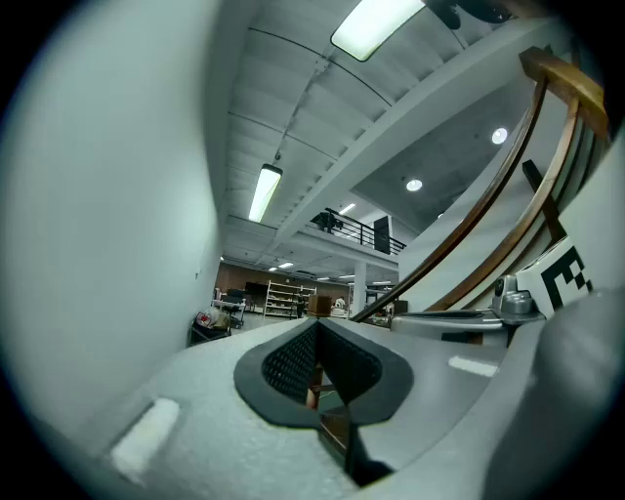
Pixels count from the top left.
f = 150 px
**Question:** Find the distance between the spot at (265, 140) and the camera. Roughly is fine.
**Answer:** 1.14 m

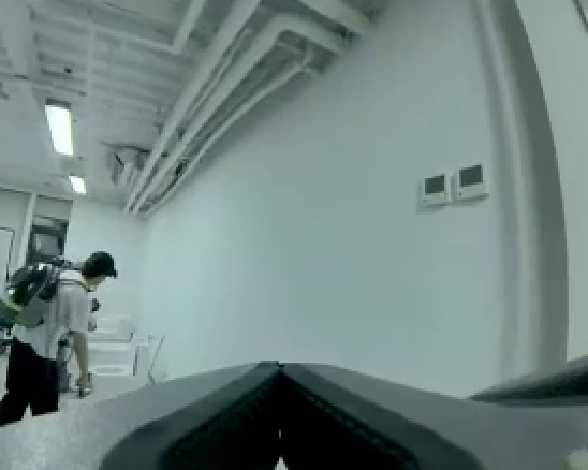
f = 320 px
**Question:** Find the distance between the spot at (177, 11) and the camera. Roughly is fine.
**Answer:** 1.23 m

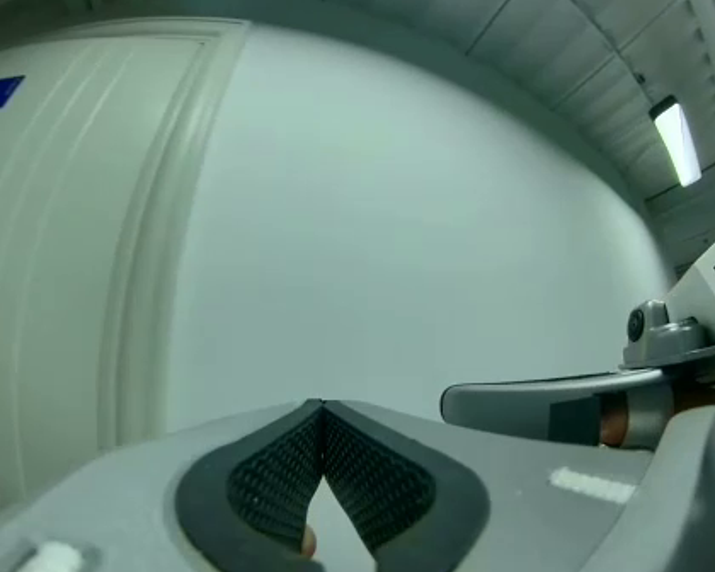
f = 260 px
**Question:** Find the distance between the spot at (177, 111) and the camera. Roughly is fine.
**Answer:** 0.34 m

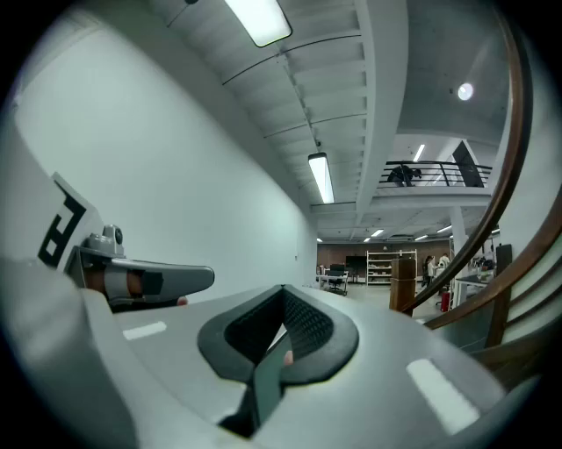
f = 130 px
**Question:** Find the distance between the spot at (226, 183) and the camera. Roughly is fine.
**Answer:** 0.88 m

